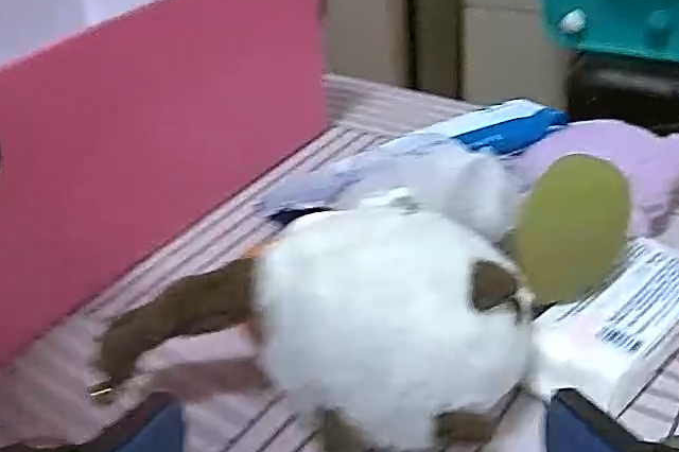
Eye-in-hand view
(1) Stitching this image onto the left end of a panorama, would the green oval plush at (570, 233) sit nearer the stitch line than the far edge?
Solution: Yes
(2) A tight bounding box around the green oval plush at (570, 233) must grow to also include the white plush at (375, 329). Which side edge has to be pushed outward, the right or left one?
Solution: Left
